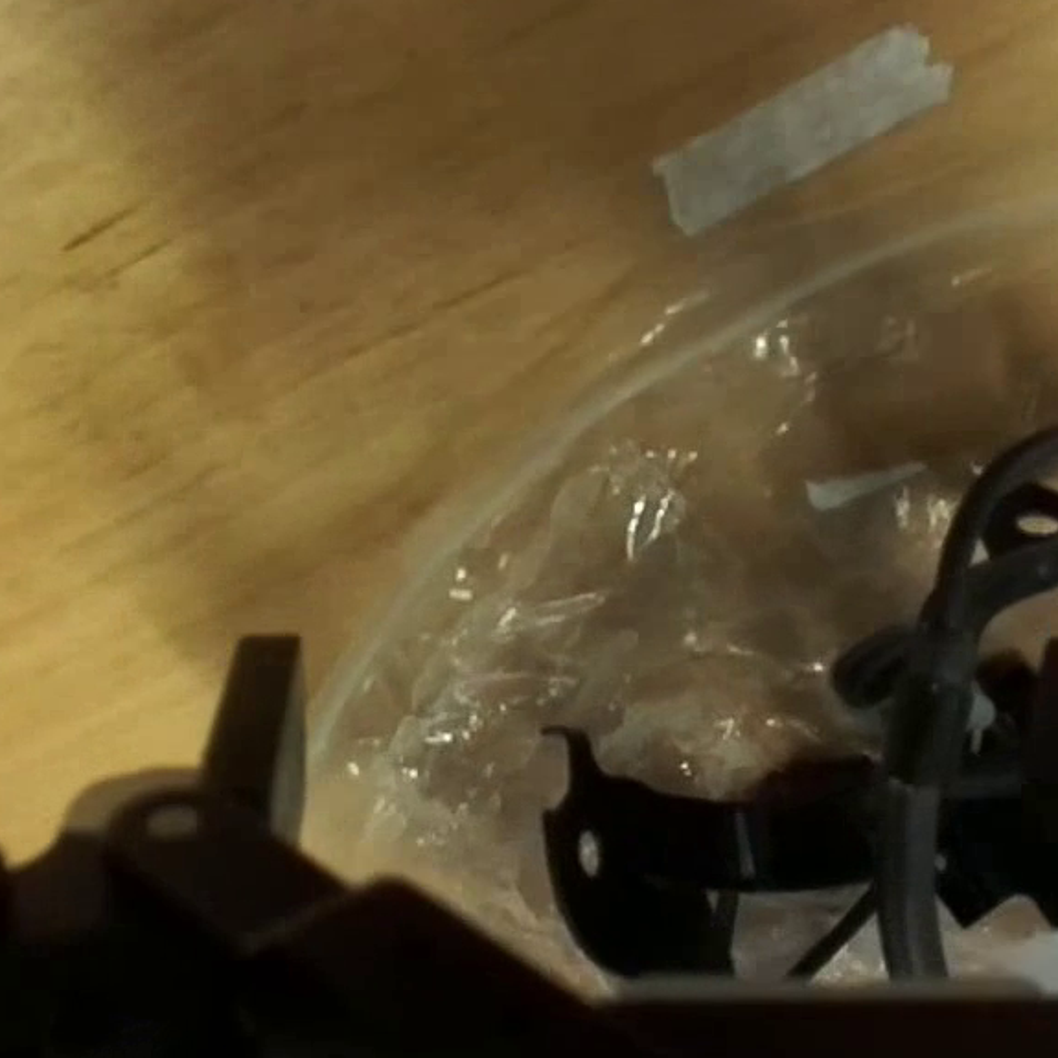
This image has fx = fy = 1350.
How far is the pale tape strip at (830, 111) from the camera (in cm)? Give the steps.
Real size: about 4.1 cm
Opposite edges: (668, 201), (931, 56)
Size in pixels = sqrt((931 - 668)^2 + (201 - 56)^2) = 300 px
Depth = focal length * real size / size in pixels = 1350 * 4.1 / 300 = 18.4 cm
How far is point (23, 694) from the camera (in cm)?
23.9
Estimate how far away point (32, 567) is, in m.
0.23
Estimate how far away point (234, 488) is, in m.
0.22
